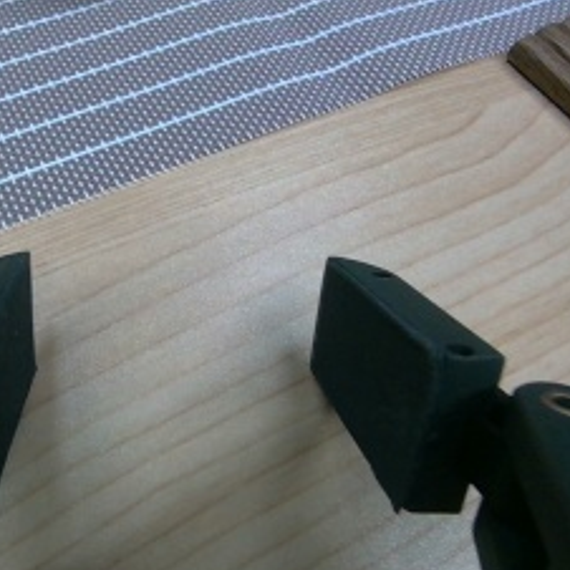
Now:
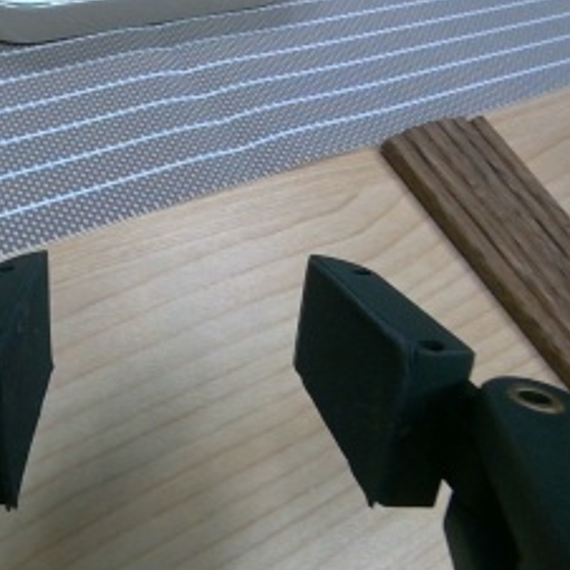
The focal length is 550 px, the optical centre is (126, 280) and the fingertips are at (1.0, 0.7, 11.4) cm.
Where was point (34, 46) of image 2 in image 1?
out of view
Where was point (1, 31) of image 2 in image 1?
out of view
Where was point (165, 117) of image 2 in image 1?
[236, 41]
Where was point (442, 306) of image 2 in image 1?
out of view
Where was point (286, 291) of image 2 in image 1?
[404, 231]
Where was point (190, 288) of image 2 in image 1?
[285, 234]
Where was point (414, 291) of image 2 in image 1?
out of view
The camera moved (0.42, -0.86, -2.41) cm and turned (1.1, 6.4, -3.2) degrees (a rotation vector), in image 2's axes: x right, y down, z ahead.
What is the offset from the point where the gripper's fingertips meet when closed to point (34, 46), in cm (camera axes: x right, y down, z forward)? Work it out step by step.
Match in image 1: out of view, so can't triangulate
Depth by eye ~ 18.8 cm
Right of the camera = (x - centre x) * depth / focal length = (34 - 126) * 18.8 / 550 = -3.1 cm
Down from the camera = (y - centre y) * depth / focal length = (46 - 280) * 18.8 / 550 = -8.0 cm
From the fingertips = (right, down, depth) - fingertips = (-3.1, -8.0, 18.8) - (1.0, 0.7, 11.4) = (-4.1, -8.7, 7.4) cm
Between the fingers? no
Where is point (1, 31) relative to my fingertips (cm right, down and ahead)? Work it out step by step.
Match in image 1: out of view, so can't triangulate
Depth by eye ~ 18.0 cm
Right of the camera = (x - centre x) * depth / focal length = (1 - 126) * 18.0 / 550 = -4.1 cm
Down from the camera = (y - centre y) * depth / focal length = (31 - 280) * 18.0 / 550 = -8.1 cm
From the fingertips = (right, down, depth) - fingertips = (-4.1, -8.1, 18.0) - (1.0, 0.7, 11.4) = (-5.1, -8.8, 6.6) cm
Between the fingers? no
